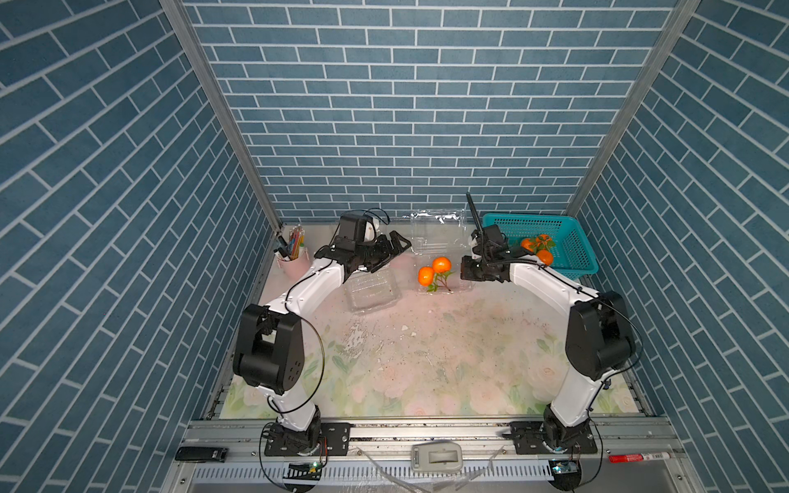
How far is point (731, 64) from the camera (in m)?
0.628
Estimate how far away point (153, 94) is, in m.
0.677
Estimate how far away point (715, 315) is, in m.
0.659
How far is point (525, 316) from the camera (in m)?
0.974
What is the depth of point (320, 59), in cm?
80.6
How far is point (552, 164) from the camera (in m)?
1.062
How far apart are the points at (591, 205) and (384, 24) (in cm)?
90.0
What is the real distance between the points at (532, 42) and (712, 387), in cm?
91.6
